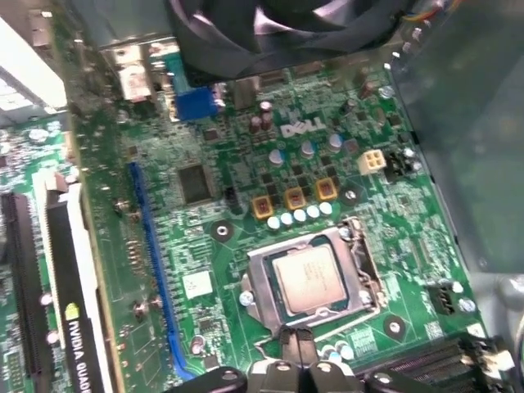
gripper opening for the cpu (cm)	3.2
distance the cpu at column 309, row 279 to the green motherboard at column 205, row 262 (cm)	5.5
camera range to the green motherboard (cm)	17.3
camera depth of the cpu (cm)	16.9
